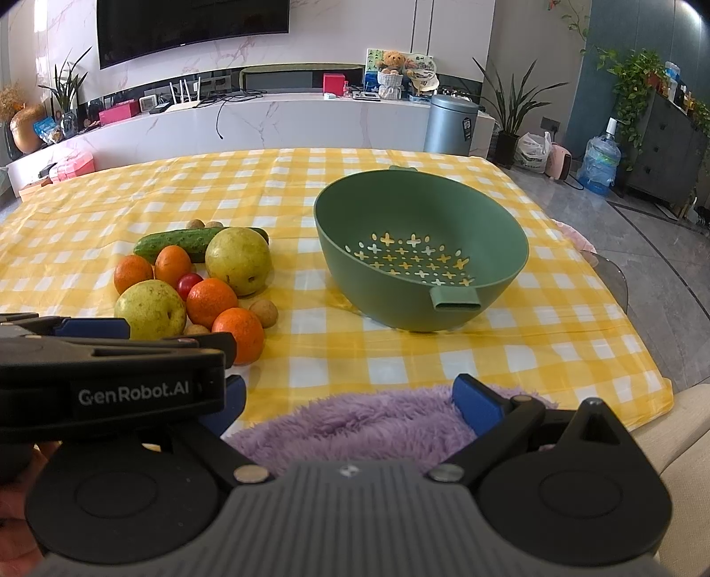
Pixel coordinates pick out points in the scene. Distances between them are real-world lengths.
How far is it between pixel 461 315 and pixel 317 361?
116 mm

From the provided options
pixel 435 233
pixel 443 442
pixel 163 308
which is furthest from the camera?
pixel 435 233

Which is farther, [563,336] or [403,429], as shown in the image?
[563,336]

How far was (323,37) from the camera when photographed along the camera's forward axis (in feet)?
4.62

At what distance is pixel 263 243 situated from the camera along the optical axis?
0.940 ft

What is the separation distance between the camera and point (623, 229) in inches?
56.04

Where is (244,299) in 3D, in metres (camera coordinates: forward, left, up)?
(0.301, 0.098, 0.000)

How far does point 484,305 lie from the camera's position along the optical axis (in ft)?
0.79

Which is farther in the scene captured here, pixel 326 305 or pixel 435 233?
pixel 435 233

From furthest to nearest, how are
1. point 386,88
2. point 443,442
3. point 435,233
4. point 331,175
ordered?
point 386,88 → point 331,175 → point 435,233 → point 443,442

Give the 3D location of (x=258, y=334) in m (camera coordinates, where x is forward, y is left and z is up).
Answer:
(0.241, 0.068, -0.026)

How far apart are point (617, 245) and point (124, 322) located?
1875 mm

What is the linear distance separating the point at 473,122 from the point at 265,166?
1296 millimetres

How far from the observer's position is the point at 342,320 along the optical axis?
11.41 inches

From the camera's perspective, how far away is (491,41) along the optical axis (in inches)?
55.72

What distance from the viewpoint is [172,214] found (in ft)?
1.36

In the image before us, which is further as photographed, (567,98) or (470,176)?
(567,98)

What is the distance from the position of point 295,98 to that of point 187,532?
184.0 cm

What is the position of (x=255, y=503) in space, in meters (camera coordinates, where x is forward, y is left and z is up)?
(0.048, 0.016, -0.035)

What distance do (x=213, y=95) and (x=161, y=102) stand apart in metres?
0.35

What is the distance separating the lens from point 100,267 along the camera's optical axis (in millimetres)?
323

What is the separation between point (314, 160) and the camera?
557mm

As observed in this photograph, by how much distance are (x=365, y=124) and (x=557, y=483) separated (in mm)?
1800
